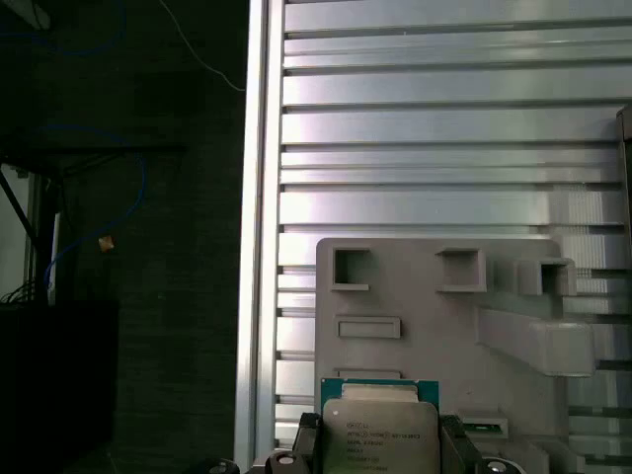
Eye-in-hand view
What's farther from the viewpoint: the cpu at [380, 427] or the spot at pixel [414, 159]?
the spot at pixel [414, 159]
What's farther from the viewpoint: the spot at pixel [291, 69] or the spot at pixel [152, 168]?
the spot at pixel [152, 168]
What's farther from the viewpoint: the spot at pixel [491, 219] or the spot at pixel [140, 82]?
the spot at pixel [140, 82]
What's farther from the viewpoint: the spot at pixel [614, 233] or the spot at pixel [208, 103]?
the spot at pixel [208, 103]
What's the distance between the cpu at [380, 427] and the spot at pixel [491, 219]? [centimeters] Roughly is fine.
18 centimeters
